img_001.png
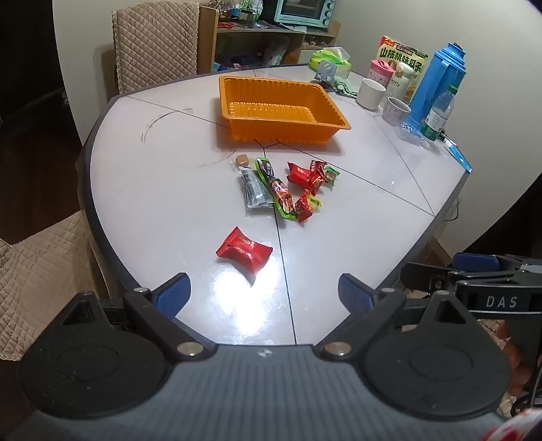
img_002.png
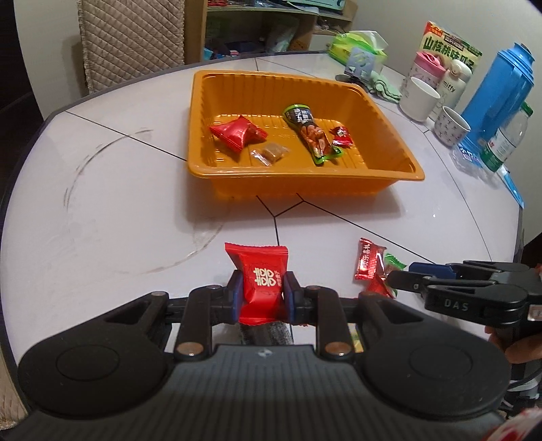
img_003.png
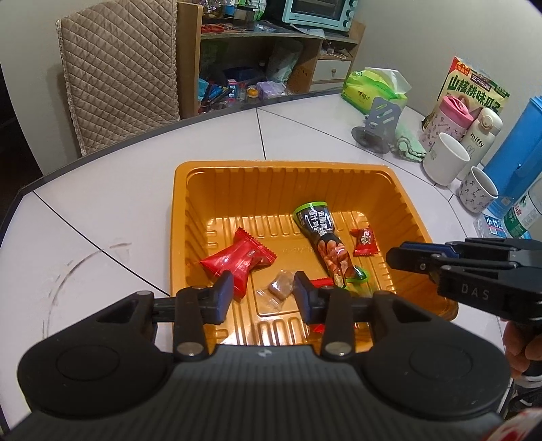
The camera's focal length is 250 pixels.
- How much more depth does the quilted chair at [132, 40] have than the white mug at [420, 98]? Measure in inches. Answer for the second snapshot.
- 10.8 inches.
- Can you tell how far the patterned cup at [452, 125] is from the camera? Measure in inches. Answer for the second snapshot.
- 16.6 inches.
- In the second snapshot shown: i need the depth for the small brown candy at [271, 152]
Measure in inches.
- 12.3 inches.
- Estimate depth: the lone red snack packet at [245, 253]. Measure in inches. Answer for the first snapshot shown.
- 13.0 inches.
